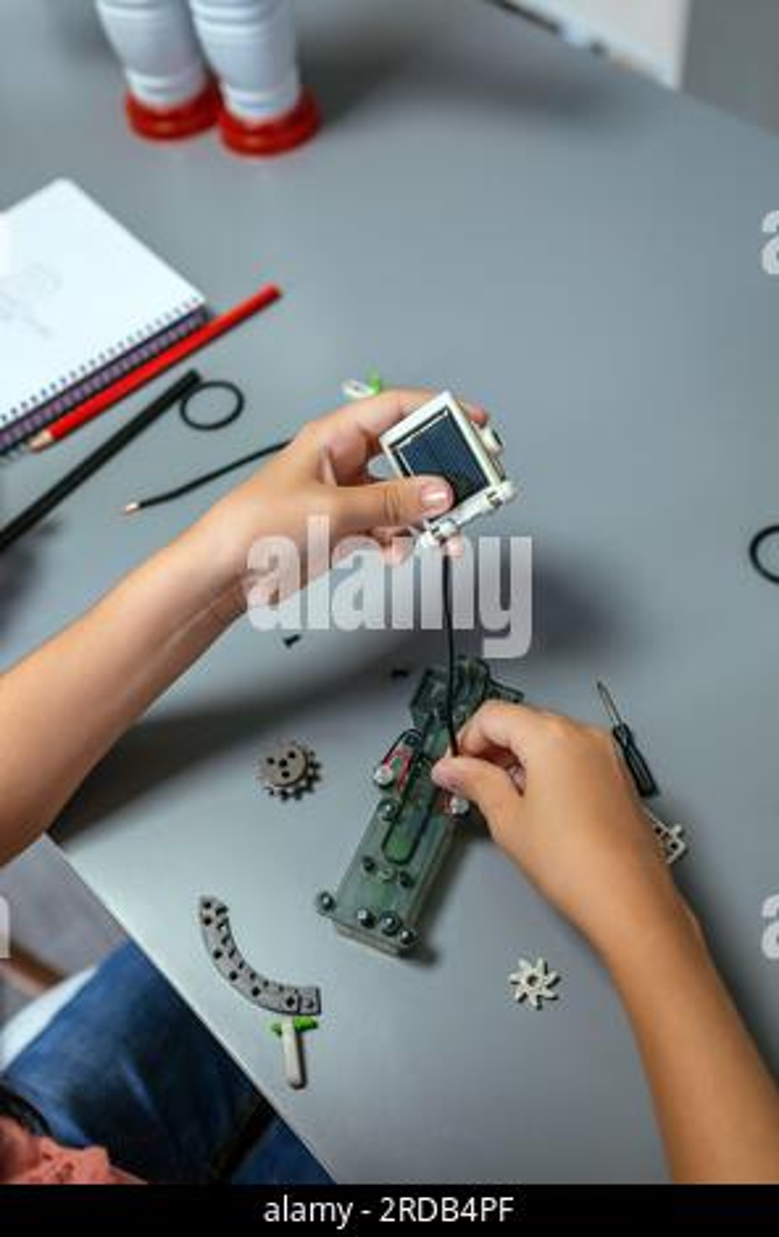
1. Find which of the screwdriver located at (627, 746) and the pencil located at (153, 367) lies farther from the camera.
pencil
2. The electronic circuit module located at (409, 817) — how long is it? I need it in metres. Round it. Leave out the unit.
0.14
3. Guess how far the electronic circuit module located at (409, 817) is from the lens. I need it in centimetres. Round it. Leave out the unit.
75
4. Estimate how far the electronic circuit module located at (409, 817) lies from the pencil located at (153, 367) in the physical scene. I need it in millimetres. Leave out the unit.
313
